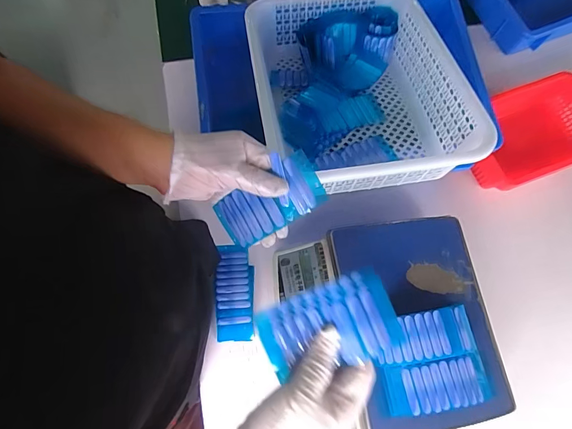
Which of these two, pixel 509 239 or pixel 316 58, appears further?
pixel 509 239

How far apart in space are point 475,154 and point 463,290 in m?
0.203

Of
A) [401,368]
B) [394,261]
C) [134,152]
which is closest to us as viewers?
[134,152]

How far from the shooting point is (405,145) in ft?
1.778

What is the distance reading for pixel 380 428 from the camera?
0.465m

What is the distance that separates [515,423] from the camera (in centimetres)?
60.1

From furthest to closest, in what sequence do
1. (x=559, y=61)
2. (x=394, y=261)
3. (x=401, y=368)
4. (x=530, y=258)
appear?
(x=559, y=61) > (x=530, y=258) > (x=394, y=261) > (x=401, y=368)

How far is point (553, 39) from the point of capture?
784mm

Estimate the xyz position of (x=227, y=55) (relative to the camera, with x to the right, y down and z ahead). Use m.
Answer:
(-0.099, -0.268, 0.628)

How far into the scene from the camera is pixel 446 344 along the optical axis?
46.0 cm

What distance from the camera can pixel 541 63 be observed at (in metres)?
0.766

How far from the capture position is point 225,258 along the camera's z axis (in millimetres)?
623

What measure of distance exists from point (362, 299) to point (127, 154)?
23.4 cm

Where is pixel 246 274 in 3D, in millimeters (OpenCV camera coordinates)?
(-66, 98, 614)

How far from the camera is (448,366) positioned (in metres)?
0.466

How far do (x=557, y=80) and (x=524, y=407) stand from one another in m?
0.559

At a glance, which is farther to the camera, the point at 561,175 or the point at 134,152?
the point at 561,175

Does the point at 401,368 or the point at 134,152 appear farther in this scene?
the point at 401,368

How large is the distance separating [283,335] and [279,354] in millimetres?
16

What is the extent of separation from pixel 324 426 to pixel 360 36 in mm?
555

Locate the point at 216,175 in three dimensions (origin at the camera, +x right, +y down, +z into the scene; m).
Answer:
(-0.059, -0.032, 0.311)

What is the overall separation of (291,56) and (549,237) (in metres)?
0.547

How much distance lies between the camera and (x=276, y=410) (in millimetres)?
288
